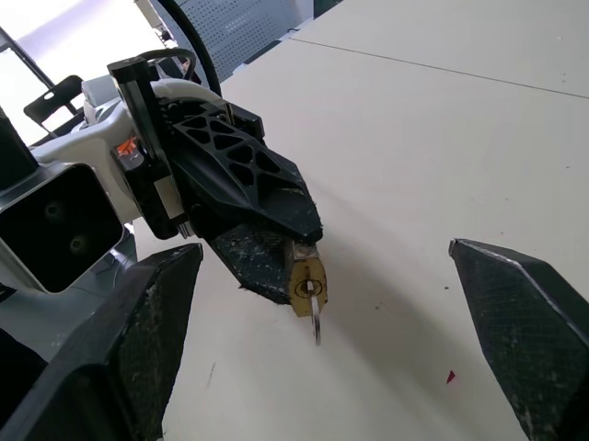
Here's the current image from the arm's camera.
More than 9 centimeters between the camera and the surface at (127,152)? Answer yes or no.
Yes
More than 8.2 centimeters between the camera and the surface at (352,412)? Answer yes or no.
Yes
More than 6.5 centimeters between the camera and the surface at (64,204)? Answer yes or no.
Yes
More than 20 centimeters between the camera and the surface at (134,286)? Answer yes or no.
No
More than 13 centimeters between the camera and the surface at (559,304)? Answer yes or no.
No
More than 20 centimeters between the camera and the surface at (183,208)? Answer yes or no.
No
